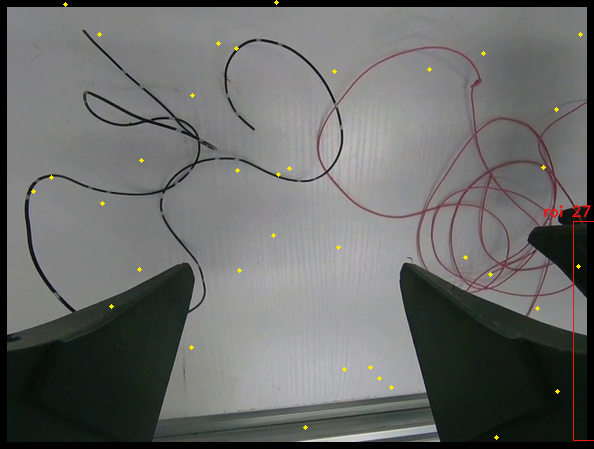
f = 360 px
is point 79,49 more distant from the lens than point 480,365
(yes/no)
Yes.

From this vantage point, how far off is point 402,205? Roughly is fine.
11 inches.

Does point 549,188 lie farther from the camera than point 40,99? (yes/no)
Yes.

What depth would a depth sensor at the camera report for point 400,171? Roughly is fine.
10 inches.

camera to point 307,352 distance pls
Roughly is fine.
12 inches.

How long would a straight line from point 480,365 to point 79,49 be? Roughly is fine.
10 inches.

